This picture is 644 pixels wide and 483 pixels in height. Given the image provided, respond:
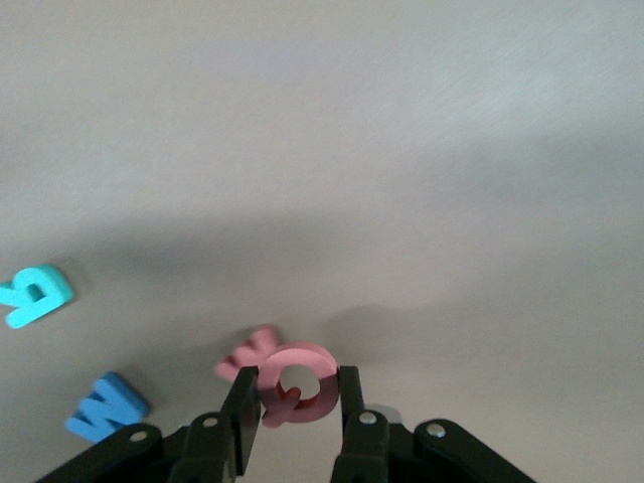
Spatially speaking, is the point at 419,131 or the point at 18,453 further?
the point at 18,453

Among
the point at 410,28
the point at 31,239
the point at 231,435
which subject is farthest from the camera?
the point at 31,239

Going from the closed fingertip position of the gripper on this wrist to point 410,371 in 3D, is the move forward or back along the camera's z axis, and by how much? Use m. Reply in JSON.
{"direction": "forward", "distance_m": 0.045}

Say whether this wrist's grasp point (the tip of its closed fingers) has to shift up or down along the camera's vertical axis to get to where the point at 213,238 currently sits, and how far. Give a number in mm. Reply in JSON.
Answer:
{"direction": "up", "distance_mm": 62}

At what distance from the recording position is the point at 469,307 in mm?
202

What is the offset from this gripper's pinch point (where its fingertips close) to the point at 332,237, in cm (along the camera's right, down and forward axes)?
(1.5, -6.2, 3.4)

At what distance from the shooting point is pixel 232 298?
0.670ft

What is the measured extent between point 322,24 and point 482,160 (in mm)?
100

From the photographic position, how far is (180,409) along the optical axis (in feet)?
0.709

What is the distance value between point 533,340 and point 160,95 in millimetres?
227

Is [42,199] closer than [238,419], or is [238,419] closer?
[238,419]

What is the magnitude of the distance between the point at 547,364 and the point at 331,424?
0.397 ft

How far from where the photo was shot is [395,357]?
20.8 centimetres

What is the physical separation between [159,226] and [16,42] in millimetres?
108

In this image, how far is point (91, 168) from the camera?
0.637 feet

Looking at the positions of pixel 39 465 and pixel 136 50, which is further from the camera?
pixel 39 465

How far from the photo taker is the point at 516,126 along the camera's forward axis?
0.186 meters

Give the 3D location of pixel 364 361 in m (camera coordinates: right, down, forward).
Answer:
(0.022, 0.064, 0.208)

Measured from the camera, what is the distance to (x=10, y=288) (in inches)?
7.82

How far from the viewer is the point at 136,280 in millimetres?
204

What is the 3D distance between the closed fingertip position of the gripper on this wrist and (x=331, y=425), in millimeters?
68

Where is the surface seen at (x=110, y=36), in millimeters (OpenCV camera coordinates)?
(-102, -98, 183)

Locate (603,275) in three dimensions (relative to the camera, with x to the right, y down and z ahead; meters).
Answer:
(0.143, 0.016, 0.197)

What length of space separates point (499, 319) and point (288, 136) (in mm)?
143

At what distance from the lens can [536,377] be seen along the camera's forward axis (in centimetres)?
20.8

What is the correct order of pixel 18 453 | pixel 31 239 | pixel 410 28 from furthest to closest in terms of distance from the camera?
pixel 18 453 → pixel 31 239 → pixel 410 28

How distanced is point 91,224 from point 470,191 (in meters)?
0.193
